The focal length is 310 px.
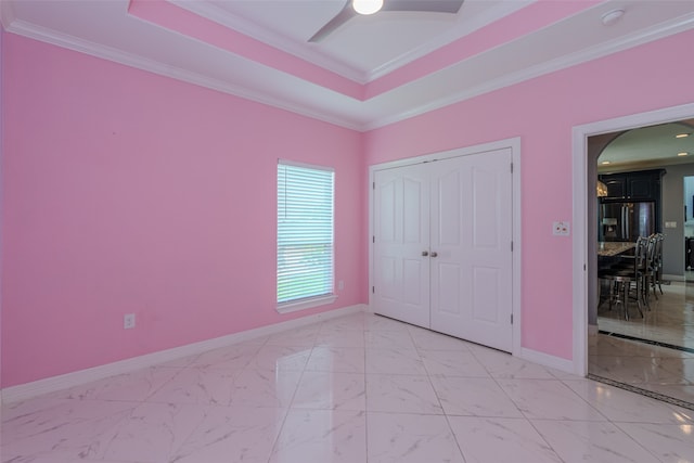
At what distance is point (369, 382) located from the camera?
2.50 m

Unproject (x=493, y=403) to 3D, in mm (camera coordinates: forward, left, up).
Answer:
(2188, -1053, -1236)

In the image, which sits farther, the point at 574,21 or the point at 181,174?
the point at 181,174

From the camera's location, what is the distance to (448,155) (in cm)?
353

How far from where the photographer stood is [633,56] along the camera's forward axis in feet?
7.72

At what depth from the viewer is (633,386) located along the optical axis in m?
2.41

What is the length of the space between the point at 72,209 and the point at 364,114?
324 cm

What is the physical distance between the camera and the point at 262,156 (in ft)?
11.6

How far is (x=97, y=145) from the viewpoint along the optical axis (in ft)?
8.34

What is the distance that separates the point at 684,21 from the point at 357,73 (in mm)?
2611

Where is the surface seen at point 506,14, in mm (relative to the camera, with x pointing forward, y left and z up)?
(2398, -1257, 1704)

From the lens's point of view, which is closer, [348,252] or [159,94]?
[159,94]

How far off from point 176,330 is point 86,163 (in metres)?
1.65

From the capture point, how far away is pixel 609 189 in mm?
7492

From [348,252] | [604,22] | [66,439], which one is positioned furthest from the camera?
[348,252]

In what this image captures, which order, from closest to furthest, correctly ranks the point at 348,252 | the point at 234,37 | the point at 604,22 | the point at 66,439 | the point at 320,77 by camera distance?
the point at 66,439
the point at 604,22
the point at 234,37
the point at 320,77
the point at 348,252

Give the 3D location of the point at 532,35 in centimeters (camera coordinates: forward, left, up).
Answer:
(232, -141, 149)

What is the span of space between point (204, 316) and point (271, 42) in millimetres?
2730

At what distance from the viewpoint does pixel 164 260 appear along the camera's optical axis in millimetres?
2879

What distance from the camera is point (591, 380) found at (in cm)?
253

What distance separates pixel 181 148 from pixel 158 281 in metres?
1.29

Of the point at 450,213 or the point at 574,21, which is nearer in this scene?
the point at 574,21

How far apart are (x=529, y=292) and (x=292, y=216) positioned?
8.91ft
